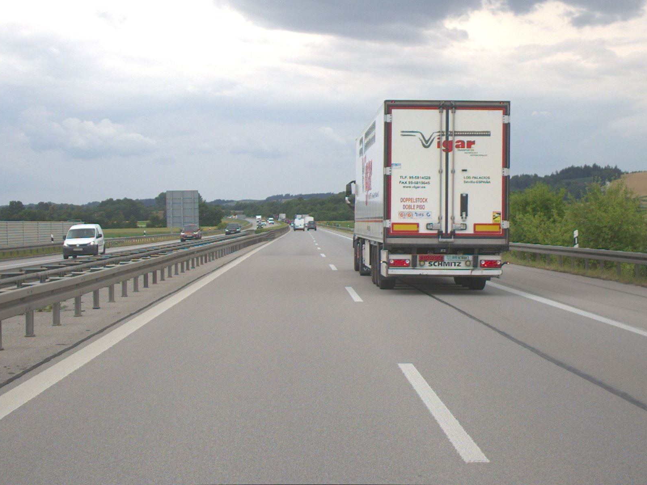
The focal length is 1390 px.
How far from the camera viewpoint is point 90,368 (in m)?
14.1

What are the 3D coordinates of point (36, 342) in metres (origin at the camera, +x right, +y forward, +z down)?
(-3.53, 16.98, 1.23)

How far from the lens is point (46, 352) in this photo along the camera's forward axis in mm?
15800

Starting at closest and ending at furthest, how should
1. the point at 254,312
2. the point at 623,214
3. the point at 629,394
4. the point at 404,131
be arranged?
the point at 629,394 < the point at 254,312 < the point at 404,131 < the point at 623,214

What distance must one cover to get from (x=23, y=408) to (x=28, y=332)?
25.4 ft

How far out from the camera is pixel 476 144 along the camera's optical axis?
27433mm

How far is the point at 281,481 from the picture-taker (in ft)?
26.7

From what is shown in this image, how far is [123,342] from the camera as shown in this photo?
17112 mm

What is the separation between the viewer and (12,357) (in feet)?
49.8

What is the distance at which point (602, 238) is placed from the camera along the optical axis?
49388mm

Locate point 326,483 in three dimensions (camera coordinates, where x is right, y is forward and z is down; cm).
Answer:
(2, 809, 140)

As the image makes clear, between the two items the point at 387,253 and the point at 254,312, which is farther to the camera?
the point at 387,253

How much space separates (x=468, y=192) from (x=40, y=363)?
1437cm

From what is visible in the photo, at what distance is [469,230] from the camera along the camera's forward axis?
89.2 feet

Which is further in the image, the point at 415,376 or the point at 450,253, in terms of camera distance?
the point at 450,253

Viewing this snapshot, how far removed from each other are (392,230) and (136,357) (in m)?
15.0

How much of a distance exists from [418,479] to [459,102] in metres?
19.6

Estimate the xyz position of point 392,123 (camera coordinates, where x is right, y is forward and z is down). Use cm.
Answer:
(151, 3069, -261)

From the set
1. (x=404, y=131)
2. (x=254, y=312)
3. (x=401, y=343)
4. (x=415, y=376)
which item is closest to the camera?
(x=415, y=376)

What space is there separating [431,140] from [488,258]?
2.61m

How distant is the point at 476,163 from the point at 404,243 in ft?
7.04

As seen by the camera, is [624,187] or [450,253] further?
[624,187]

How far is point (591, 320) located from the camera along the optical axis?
69.4 ft
